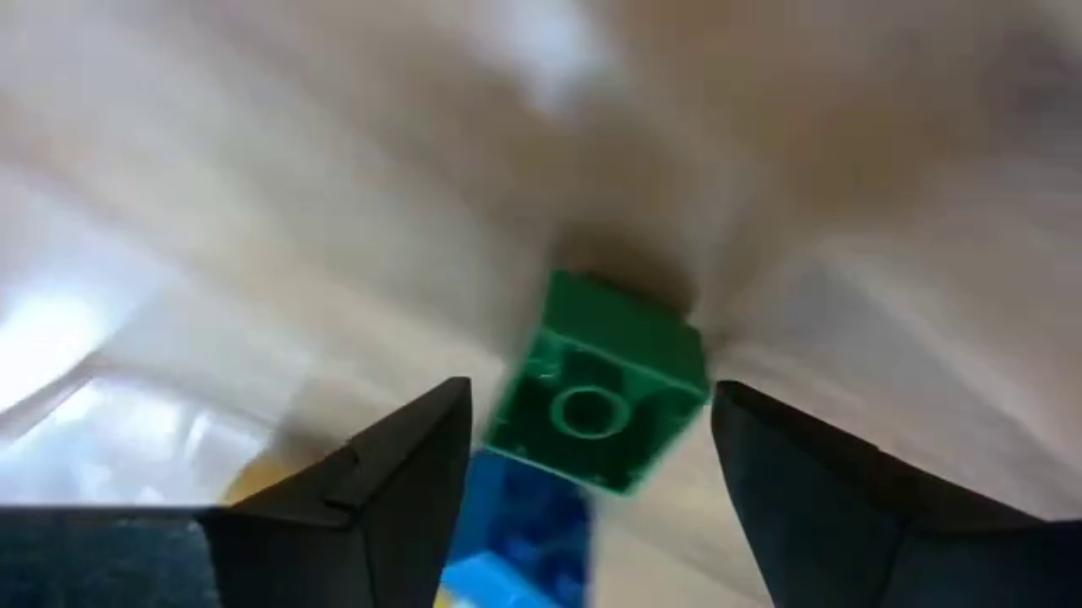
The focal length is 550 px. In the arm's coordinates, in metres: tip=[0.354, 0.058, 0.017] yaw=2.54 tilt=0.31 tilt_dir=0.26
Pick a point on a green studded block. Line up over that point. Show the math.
Green studded block: at (606, 394)
Spot straight below the gripper: (596, 405)
Gap right in the image ≈ 0.003 m
Gap up in the image ≈ 0.013 m
Image right, in the arm's axes = (cos(yaw), sin(yaw)) = (cos(2.54), sin(2.54)) = (-0.824, 0.566)
Image up, in the arm's axes = (-sin(yaw), cos(yaw)) = (-0.566, -0.824)
Move = gap right × image right + gap up × image up = 0.003 × (-0.824, 0.566) + 0.013 × (-0.566, -0.824) = (-0.010, -0.009) m
Goal = tip + move = (0.354, 0.058) + (-0.010, -0.009) = (0.344, 0.049) m
Length of the move = √((-0.010)² + (-0.009)²) = 0.013 m
Lined up already (within 0.02 m)? 0.013 < 0.02, so yes
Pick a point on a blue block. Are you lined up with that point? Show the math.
Blue block: at (528, 514)
Spot straight below the gripper: (596, 405)
Gap right in the image ≈ -0.012 m
Gap up in the image ≈ -0.028 m
Image right, in the arm's axes = (cos(yaw), sin(yaw)) = (cos(2.54), sin(2.54)) = (-0.824, 0.566)
Image up, in the arm's axes = (-sin(yaw), cos(yaw)) = (-0.566, -0.824)
Move = gap right × image right + gap up × image up = -0.012 × (-0.824, 0.566) + (-0.028) × (-0.566, -0.824) = (0.026, 0.016) m
Goal = tip + move = (0.354, 0.058) + (0.026, 0.016) = (0.380, 0.074) m
Length of the move = √(0.026² + 0.016²) = 0.031 m
Lined up (within 0.02 m)? 0.031 ≥ 0.02, so no
